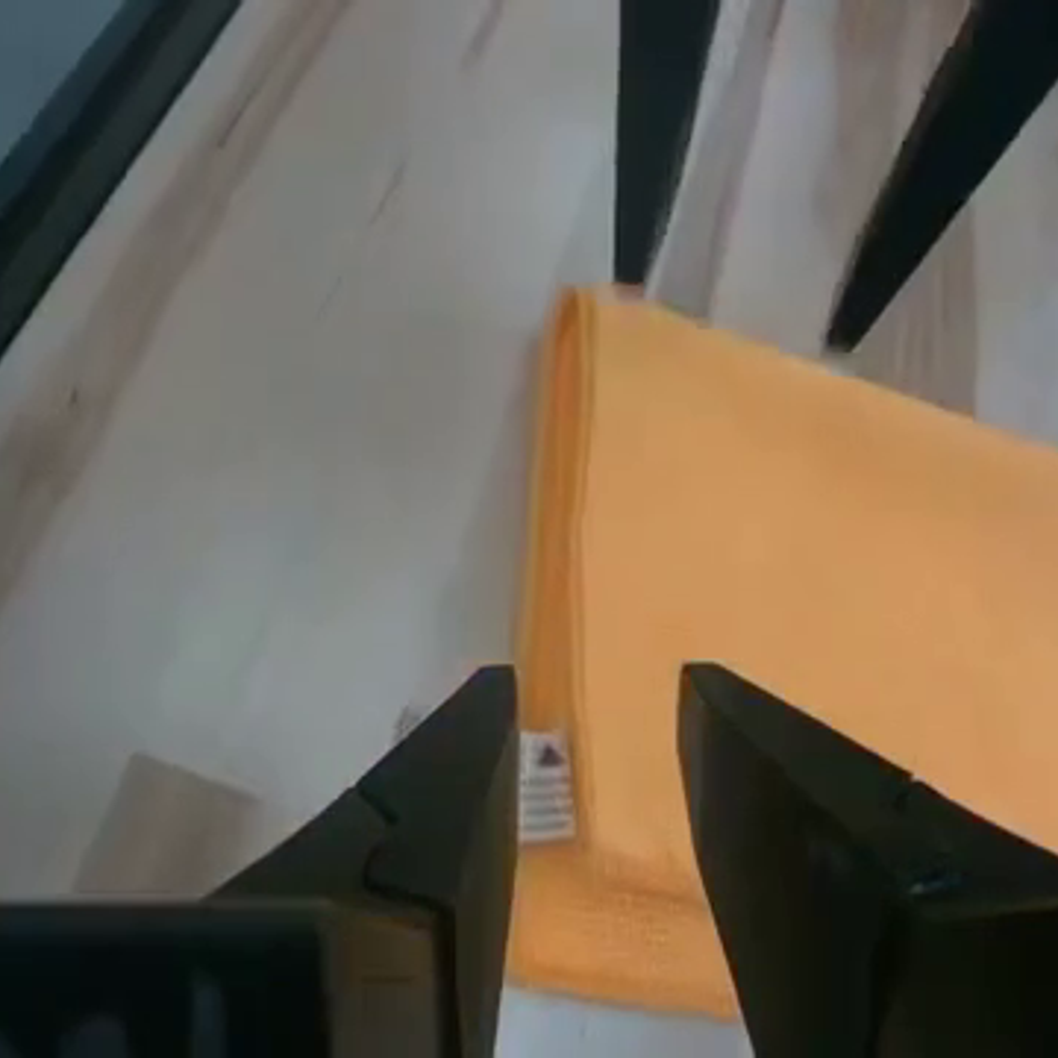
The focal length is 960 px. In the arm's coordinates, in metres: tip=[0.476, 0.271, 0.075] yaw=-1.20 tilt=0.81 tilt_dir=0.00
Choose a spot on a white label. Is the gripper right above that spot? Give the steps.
White label: at (542, 780)
Going straight down, the gripper lands at: (404, 785)
Error right in the picture ≈ 0.029 m
Error up in the picture ≈ 0.003 m
Picture right, in the arm's axes = (cos(yaw), sin(yaw)) = (cos(-1.20), sin(-1.20)) = (0.362, -0.932)
Picture up, in the arm's axes = (-sin(yaw), cos(yaw)) = (0.932, 0.362)
Move = error right × picture right + error up × picture up = 0.029 × (0.362, -0.932) + 0.003 × (0.932, 0.362) = (0.013, -0.026) m
Target = tip + move = (0.476, 0.271) + (0.013, -0.026) = (0.489, 0.245) m
Length of the move = √(0.013² + (-0.026)²) = 0.029 m
Lined up (within 0.02 m)? 0.029 ≥ 0.02, so no
